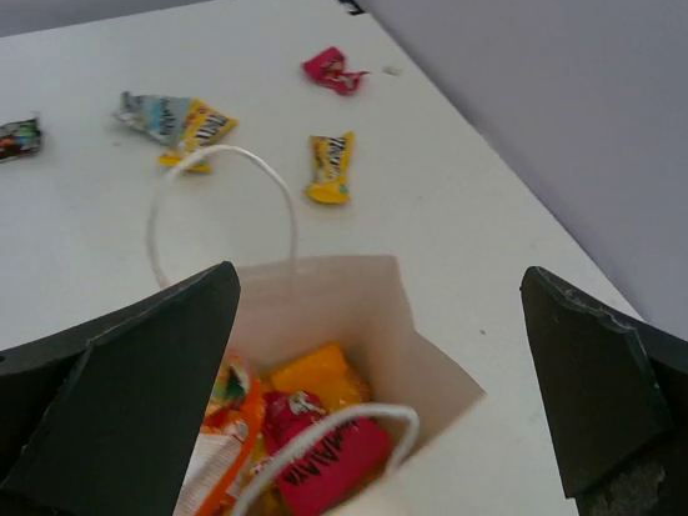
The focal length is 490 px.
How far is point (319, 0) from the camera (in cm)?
90.6
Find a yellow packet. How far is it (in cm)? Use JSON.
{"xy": [331, 153], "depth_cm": 67.8}
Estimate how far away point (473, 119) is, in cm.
81.2
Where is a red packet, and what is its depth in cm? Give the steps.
Pixel: (326, 66)
Opposite edges: (314, 56), (356, 88)
Size in the image = √((356 − 314)² + (88 − 56)²) = 53 px
Real size ≈ 8.9 cm
Distance = focal length × real size / size in the image = 490 × 8.9 / 53 = 82.3 cm
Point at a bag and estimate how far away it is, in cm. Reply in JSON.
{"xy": [301, 304], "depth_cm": 34.6}
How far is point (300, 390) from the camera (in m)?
0.39
